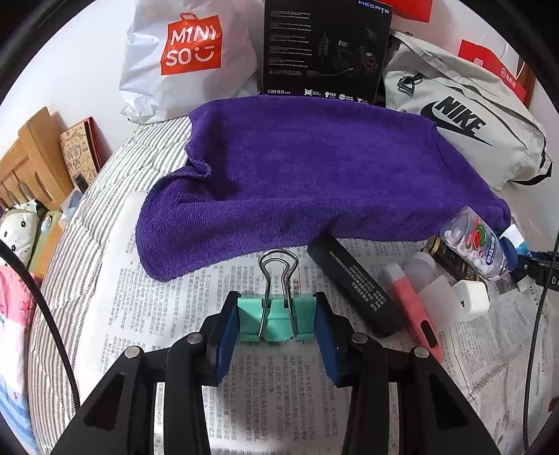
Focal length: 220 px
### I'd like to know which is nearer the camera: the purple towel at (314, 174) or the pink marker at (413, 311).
The pink marker.

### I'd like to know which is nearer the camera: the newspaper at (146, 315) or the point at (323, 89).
The newspaper at (146, 315).

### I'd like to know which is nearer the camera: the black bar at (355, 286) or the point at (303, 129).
The black bar at (355, 286).

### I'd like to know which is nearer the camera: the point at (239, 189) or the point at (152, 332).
The point at (152, 332).

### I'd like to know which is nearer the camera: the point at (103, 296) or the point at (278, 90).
The point at (103, 296).

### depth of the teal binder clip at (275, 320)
Around 10.6 cm.

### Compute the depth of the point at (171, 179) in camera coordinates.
Around 12.6 cm.

